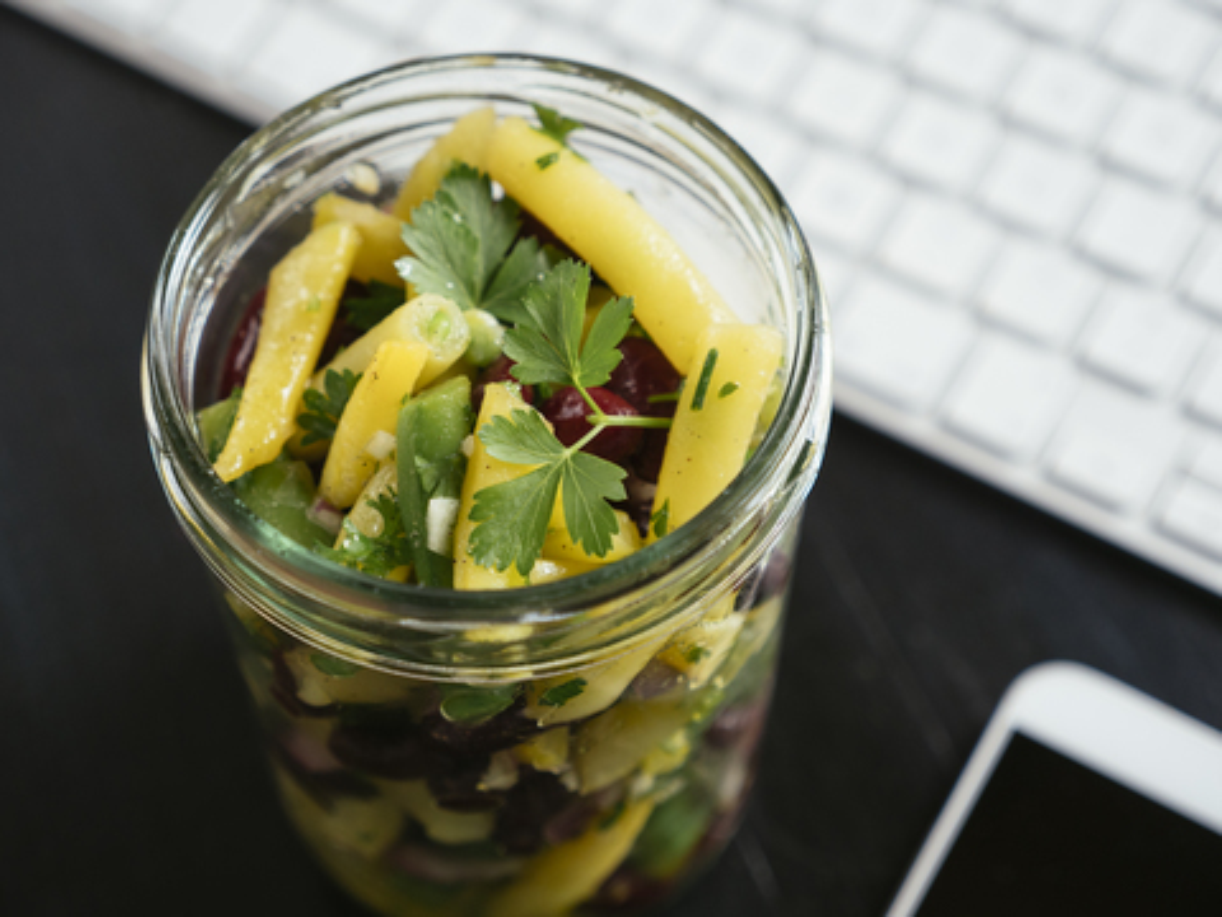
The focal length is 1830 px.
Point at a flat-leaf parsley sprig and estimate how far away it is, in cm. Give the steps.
Pixel: (538, 444)
Endpoints: (528, 574), (579, 263)
Size in pixels = √((579 − 528)² + (574 − 263)²) = 315 px
Actual size ≈ 3.3 cm
Depth = focal length × actual size / size in pixels = 1830 × 3.3 / 315 = 19.2 cm
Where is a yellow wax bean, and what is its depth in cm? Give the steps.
Pixel: (288, 345)
Endpoints: (230, 480), (337, 222)
Size in pixels = √((337 − 230)² + (480 − 222)²) = 279 px
Actual size ≈ 3.1 cm
Depth = focal length × actual size / size in pixels = 1830 × 3.1 / 279 = 20.3 cm
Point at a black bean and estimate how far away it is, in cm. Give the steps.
Pixel: (380, 750)
Endpoints: (329, 742), (426, 757)
Size in pixels = √((426 − 329)² + (757 − 742)²) = 98 px
Actual size ≈ 1.1 cm
Depth = focal length × actual size / size in pixels = 1830 × 1.1 / 98 = 20.5 cm
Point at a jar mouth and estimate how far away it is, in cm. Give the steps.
Pixel: (515, 604)
Endpoints: (148, 416), (826, 319)
Size in pixels = √((826 − 148)² + (416 − 319)²) = 685 px
Actual size ≈ 7.3 cm
Depth = focal length × actual size / size in pixels = 1830 × 7.3 / 685 = 19.5 cm
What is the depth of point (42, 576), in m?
0.300
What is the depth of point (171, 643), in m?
0.296
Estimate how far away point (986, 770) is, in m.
0.284
